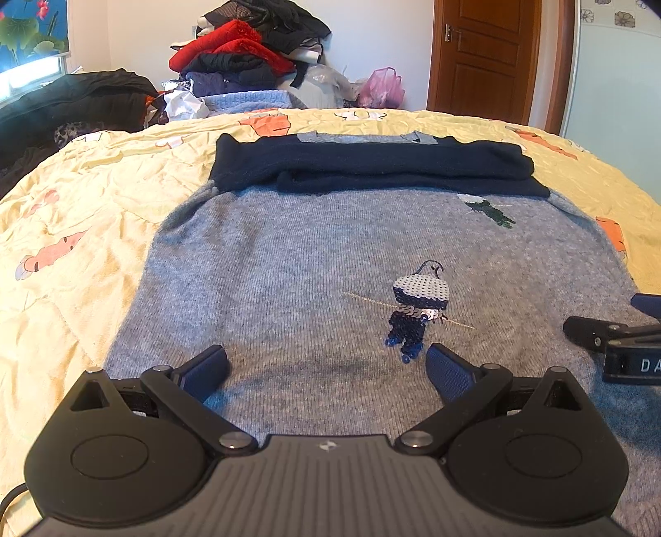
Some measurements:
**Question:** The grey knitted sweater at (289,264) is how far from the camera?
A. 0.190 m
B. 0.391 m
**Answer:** A.

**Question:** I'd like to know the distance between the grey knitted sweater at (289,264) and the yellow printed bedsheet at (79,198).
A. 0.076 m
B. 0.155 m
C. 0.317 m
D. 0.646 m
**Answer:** C.

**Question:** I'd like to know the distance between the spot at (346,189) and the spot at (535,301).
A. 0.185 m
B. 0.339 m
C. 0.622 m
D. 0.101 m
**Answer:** A.

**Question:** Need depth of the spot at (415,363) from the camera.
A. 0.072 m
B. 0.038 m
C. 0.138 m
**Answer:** C.

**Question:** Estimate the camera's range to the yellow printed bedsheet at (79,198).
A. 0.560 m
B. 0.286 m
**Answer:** B.

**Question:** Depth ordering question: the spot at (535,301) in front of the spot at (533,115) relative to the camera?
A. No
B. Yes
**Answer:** B.

